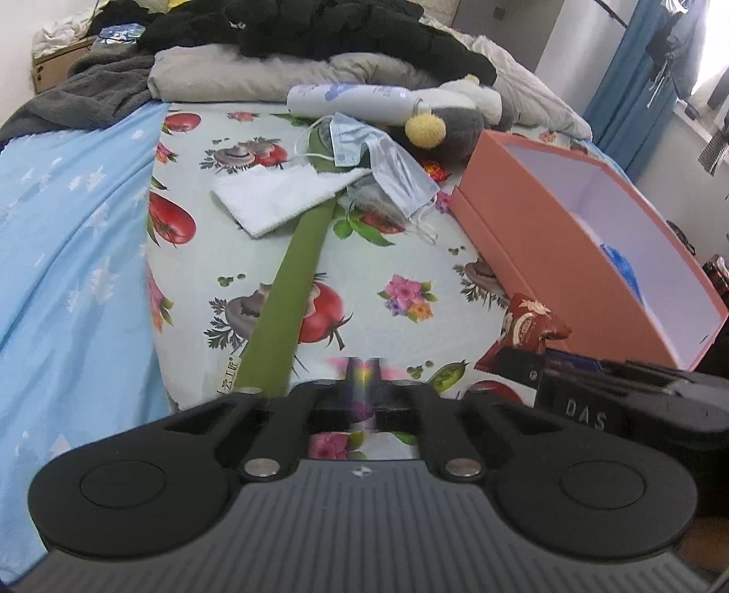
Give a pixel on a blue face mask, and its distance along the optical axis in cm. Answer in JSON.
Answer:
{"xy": [378, 160], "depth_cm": 39.8}

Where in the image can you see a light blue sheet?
(69, 251)

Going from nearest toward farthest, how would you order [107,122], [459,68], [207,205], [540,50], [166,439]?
1. [166,439]
2. [207,205]
3. [107,122]
4. [459,68]
5. [540,50]

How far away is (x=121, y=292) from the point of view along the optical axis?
0.859 ft

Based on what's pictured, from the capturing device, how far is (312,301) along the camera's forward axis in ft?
1.024

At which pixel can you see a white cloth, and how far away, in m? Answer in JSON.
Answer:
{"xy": [274, 196], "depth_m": 0.370}

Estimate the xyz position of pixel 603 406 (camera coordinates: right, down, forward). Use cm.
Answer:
(7.8, 3.8, 8.7)

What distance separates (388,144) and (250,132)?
0.227m

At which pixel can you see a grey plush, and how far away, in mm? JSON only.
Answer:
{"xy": [451, 123], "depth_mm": 439}

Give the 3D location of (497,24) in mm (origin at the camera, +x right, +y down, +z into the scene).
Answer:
(925, -1823, 1699)

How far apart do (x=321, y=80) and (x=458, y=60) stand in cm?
29.1

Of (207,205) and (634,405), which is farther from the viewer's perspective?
(207,205)

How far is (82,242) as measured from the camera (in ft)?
0.916

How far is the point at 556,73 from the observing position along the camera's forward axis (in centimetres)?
165.6

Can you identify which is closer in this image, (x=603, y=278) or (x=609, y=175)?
(x=603, y=278)

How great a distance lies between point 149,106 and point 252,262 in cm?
47.5

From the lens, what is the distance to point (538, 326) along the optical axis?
7.75 inches

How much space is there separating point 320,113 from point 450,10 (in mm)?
1914

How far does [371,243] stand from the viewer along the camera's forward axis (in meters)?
0.378

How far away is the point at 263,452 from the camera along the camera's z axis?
6.4 cm

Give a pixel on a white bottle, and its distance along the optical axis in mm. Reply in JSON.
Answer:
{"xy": [351, 98], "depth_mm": 454}

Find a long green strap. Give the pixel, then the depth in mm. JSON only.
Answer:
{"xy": [292, 283], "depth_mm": 293}

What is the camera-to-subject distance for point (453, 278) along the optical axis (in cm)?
36.9
